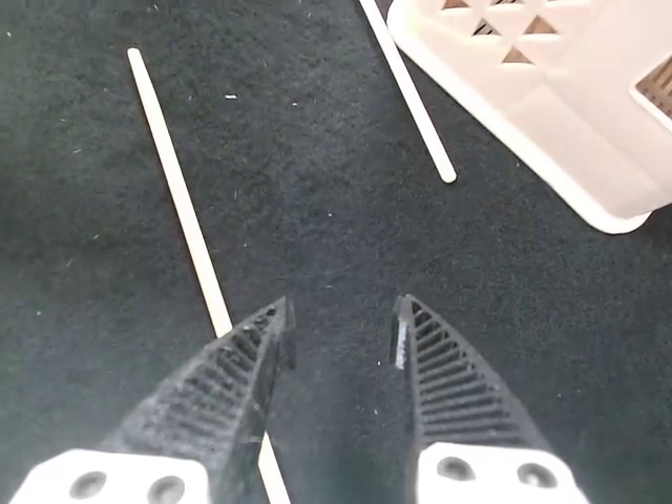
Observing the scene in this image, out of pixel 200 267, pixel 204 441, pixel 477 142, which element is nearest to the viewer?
pixel 204 441

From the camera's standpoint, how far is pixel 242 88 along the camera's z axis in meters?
0.191

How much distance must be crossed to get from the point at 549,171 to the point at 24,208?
0.201 meters

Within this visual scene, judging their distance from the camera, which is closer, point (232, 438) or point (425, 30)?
point (232, 438)

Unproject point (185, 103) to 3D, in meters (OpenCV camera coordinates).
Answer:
(-0.056, -0.055, 0.186)

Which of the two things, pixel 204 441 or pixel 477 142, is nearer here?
pixel 204 441

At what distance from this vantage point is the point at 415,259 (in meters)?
0.182

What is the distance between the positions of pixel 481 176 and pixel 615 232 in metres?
0.060

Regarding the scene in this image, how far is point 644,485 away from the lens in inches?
6.71

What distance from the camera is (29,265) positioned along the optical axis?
0.530ft

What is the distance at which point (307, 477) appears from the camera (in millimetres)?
156

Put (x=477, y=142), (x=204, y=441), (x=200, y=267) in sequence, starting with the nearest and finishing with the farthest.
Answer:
(x=204, y=441) < (x=200, y=267) < (x=477, y=142)

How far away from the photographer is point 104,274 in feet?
0.539

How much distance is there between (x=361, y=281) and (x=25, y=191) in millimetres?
123

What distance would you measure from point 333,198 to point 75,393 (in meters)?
0.110

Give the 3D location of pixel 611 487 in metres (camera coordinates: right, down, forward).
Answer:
(0.100, 0.086, 0.169)

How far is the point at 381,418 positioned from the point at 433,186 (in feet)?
0.299

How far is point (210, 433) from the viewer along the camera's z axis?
8.4 centimetres

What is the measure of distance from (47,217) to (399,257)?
4.98 inches

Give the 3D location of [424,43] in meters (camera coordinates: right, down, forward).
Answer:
(0.040, -0.086, 0.204)

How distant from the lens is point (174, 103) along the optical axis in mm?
185

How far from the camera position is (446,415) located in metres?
0.087

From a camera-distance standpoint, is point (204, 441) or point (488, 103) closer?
point (204, 441)
